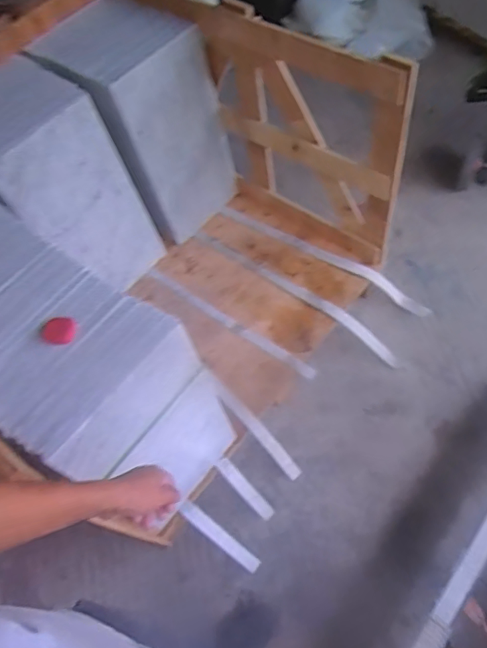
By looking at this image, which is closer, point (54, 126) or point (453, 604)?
point (453, 604)

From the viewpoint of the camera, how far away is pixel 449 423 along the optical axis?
1472mm

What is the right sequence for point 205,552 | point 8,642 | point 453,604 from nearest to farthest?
1. point 8,642
2. point 453,604
3. point 205,552

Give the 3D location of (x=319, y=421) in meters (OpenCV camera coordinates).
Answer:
(0.230, 0.295, 1.508)

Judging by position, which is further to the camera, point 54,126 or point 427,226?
point 427,226

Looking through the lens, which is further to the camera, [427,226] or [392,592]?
[427,226]

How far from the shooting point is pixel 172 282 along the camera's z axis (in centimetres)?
175.2

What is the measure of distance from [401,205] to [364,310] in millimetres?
460

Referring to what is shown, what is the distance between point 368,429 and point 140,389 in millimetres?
841

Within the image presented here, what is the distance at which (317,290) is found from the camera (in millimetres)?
1607

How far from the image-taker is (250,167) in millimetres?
1731

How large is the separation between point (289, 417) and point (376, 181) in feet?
2.40

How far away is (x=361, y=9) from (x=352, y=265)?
1409 millimetres

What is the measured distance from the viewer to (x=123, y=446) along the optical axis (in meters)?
0.97

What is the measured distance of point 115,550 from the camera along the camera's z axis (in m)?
1.46

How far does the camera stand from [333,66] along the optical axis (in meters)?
1.19

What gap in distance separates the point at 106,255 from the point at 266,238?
550 millimetres

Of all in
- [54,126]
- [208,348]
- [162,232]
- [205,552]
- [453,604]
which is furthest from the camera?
[162,232]

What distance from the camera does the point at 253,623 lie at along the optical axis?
1.32 m

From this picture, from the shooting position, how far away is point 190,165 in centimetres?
166.3

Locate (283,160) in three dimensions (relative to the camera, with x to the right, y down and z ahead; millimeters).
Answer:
(127, -523, 1595)

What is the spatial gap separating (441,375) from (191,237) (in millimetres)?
986

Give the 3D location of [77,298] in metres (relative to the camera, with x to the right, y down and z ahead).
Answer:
(-0.313, -0.048, 0.969)
